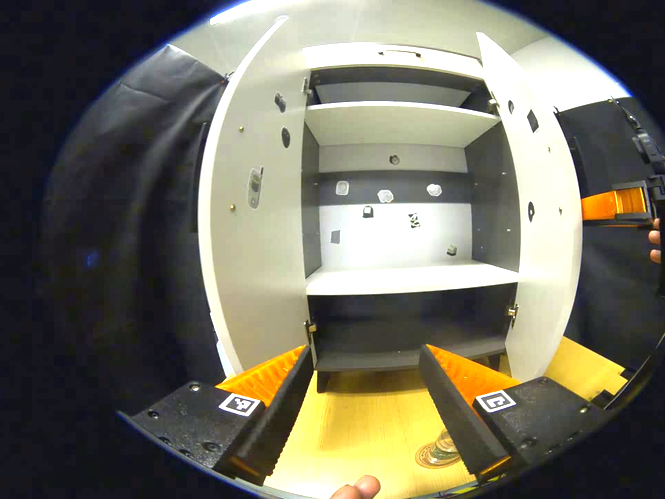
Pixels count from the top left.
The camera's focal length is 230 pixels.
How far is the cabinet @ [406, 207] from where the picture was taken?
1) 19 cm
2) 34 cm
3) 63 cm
3) 63 cm
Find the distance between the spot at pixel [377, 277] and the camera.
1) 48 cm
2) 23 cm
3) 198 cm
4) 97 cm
1) 48 cm
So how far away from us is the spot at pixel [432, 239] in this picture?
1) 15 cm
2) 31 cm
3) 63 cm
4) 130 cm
3) 63 cm
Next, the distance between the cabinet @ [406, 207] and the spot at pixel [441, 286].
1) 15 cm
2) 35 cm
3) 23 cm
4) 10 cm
2) 35 cm
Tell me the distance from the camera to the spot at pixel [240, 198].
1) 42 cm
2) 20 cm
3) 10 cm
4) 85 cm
2) 20 cm
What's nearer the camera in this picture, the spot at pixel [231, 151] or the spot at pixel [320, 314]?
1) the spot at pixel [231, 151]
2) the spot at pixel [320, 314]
1) the spot at pixel [231, 151]
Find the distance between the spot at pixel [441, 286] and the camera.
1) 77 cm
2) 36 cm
2) 36 cm
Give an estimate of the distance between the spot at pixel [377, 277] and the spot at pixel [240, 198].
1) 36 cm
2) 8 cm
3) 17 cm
1) 36 cm
